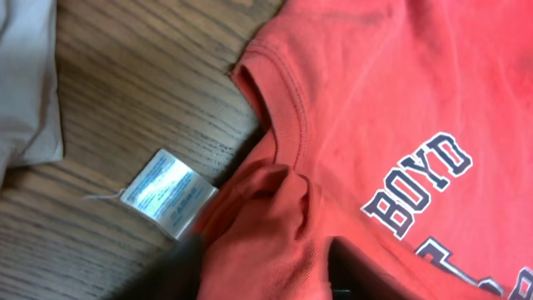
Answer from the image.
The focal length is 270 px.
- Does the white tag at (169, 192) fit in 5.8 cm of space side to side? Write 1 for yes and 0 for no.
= 1
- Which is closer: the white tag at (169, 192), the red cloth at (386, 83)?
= white tag
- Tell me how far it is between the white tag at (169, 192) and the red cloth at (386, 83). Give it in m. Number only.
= 0.150
